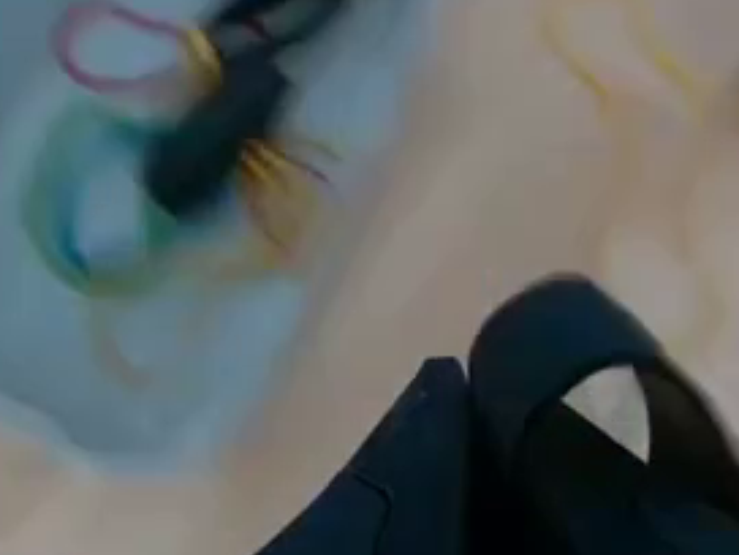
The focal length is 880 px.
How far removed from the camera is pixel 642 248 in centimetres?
30.0

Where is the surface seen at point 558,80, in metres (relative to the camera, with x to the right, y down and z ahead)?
(0.068, -0.071, 0.317)

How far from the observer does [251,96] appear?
0.285 meters

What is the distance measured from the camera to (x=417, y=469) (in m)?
0.075

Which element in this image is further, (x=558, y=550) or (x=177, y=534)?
(x=177, y=534)

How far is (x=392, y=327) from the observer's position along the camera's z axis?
29.3cm

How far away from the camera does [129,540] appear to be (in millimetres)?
276

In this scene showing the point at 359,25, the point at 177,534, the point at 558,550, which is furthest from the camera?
the point at 359,25

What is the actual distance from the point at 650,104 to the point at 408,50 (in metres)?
0.089

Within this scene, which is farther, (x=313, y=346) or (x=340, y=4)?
(x=340, y=4)

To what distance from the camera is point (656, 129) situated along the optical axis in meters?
0.312

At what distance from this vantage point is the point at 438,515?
0.067 metres

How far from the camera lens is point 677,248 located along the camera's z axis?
0.986ft

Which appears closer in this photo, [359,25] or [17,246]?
[17,246]

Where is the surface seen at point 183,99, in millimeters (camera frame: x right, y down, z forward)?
(-66, -64, 311)

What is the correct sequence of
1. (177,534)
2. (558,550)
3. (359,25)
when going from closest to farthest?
(558,550)
(177,534)
(359,25)

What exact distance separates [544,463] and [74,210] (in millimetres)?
255

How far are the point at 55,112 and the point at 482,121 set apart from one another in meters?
0.152

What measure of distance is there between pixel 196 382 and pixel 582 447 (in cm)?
22.0

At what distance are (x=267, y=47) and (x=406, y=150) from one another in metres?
0.060

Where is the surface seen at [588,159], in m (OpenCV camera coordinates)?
(0.077, -0.042, 0.309)

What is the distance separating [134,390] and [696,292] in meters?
0.189

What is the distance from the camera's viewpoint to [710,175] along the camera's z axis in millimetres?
307
